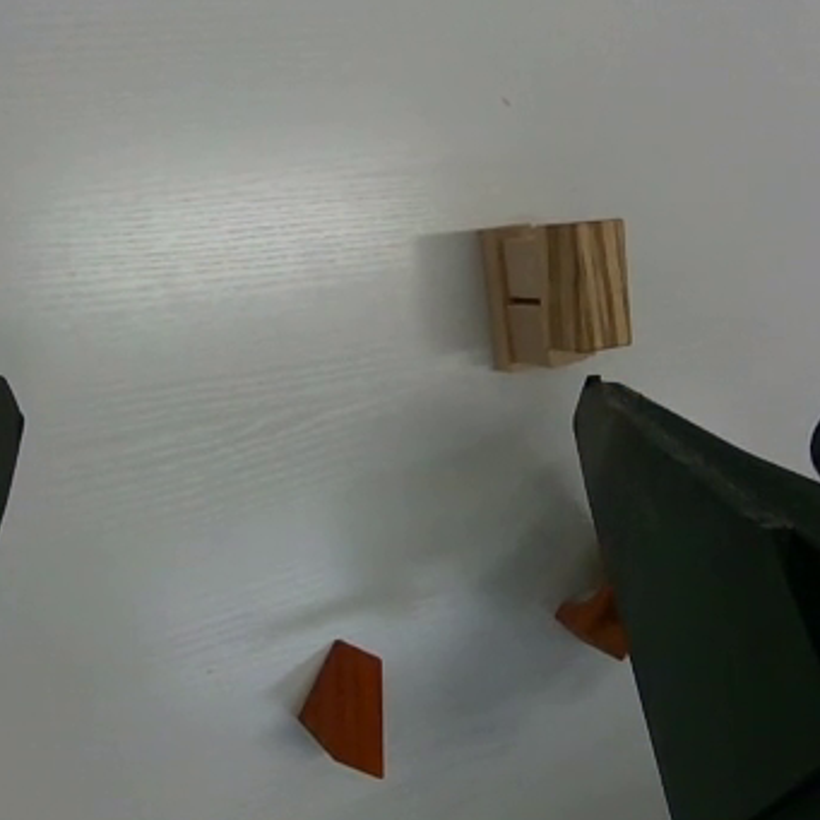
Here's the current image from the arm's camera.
Looking at the smaller block at pixel (342, 710), how wide is it?
3.7 cm

